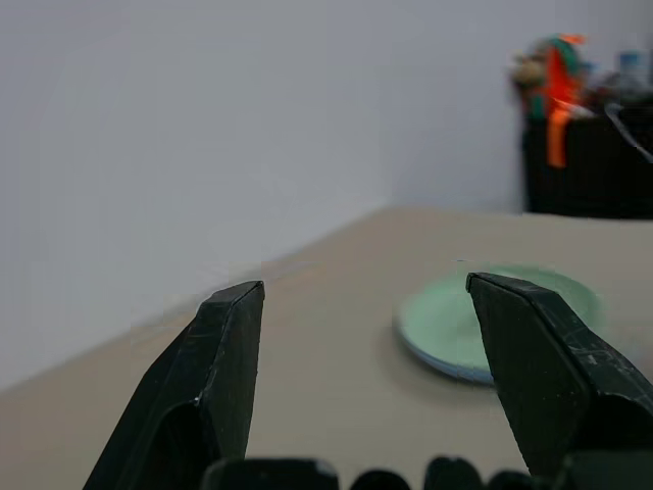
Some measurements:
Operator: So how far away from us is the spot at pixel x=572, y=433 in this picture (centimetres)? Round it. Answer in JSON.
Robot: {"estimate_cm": 6}
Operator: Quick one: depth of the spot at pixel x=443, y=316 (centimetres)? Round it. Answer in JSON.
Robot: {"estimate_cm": 43}
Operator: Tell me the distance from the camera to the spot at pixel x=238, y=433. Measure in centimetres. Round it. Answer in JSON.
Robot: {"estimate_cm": 7}
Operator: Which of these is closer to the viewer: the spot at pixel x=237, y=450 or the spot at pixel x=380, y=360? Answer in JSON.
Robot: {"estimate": "spot at pixel x=237, y=450"}
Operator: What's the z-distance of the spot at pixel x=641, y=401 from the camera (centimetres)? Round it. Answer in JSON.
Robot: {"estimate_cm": 6}
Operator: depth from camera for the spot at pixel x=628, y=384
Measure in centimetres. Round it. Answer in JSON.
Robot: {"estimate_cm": 6}
